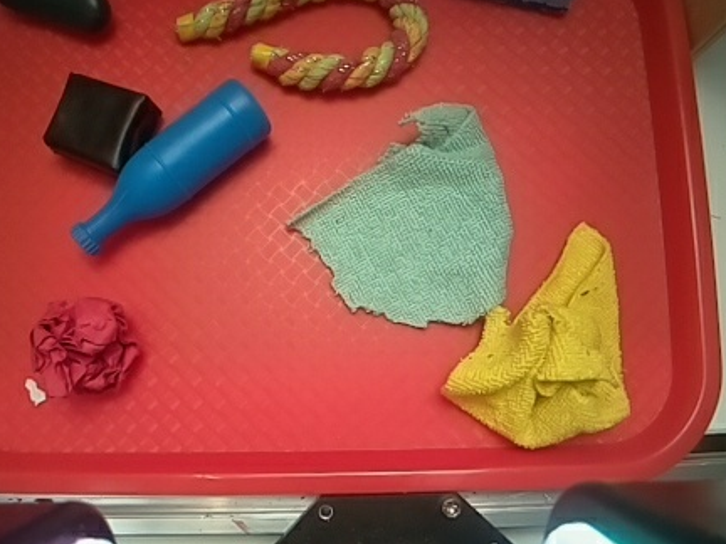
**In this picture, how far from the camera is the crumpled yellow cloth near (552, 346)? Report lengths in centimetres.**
24.4 centimetres.

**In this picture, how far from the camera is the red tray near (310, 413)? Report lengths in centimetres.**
27.6 centimetres.

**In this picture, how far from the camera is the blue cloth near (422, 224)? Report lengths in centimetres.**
27.1 centimetres.

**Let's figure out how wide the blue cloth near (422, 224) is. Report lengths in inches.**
4.0 inches.

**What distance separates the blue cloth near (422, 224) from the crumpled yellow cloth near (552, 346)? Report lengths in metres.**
0.084 metres.

